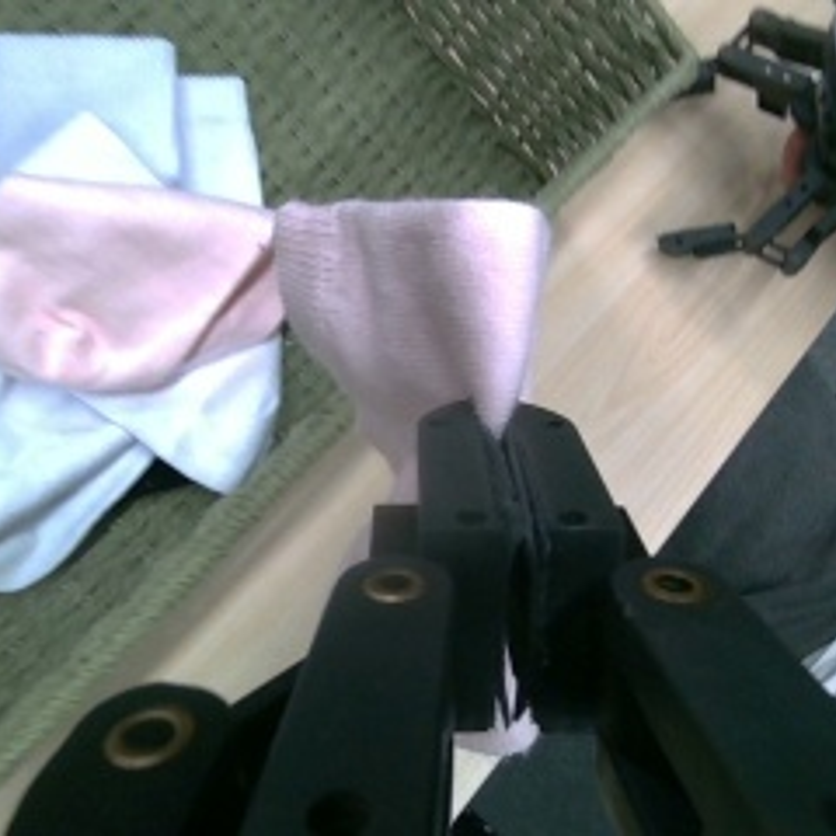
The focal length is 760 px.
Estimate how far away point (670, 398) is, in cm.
40.7
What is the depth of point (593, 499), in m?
0.083
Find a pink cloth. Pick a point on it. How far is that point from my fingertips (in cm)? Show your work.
Where the fingertips would meet: pixel (482, 468), depth ~ 11.4 cm
Pink cloth: pixel (106, 287), depth ~ 26.0 cm
Ahead = object depth - fingertip depth = 26.0 - 11.4 = 14.6 cm
Right of the fingertips ~ -11.7 cm
Down from the fingertips ~ -5.3 cm
Straight-line distance = sqrt(ahead**2 + right**2 + down**2) = sqrt(14.6**2 + (-11.7)**2 + (-5.3)**2) = 19.4 cm
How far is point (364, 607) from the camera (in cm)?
6.7
